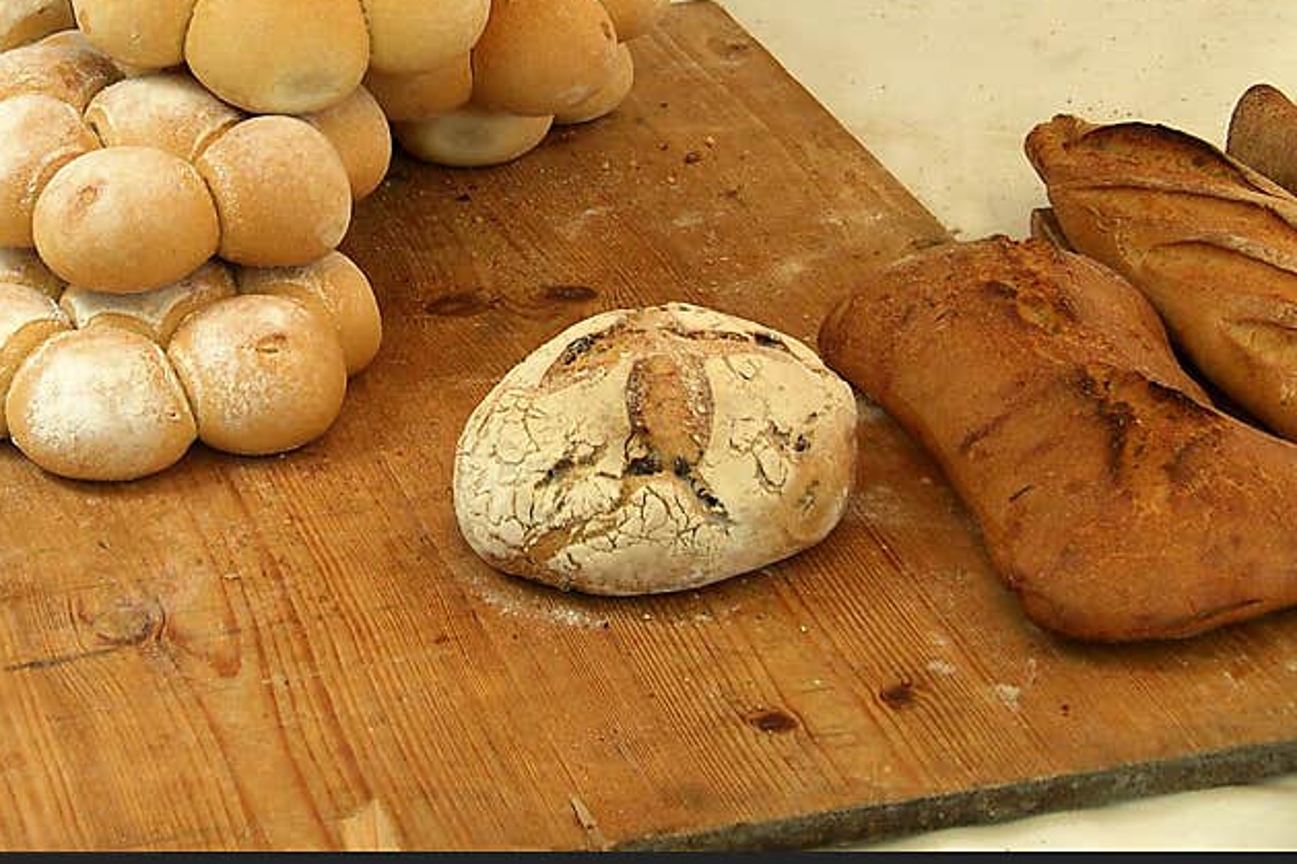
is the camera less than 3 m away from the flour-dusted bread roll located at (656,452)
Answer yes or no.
yes
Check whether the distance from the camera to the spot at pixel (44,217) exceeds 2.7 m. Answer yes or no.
no
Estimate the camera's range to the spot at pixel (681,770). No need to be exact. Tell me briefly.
1.5 m from the camera.
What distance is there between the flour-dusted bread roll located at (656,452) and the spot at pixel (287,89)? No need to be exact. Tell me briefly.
0.3 m or so.
